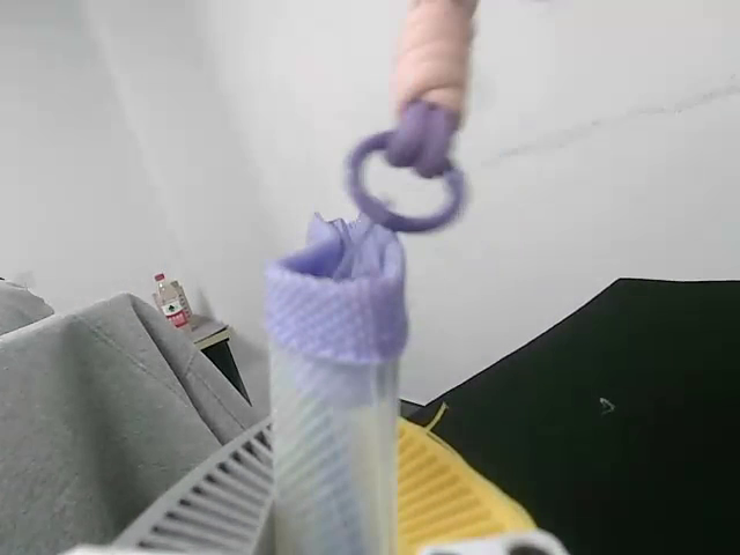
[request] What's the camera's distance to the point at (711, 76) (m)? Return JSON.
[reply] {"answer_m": 0.63}
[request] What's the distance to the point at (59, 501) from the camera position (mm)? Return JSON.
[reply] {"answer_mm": 566}
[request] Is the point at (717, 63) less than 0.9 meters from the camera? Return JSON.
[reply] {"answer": true}
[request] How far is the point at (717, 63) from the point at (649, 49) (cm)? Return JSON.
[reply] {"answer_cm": 9}
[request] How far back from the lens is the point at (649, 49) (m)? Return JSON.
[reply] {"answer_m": 0.68}
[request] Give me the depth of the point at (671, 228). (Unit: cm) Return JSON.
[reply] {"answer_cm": 74}
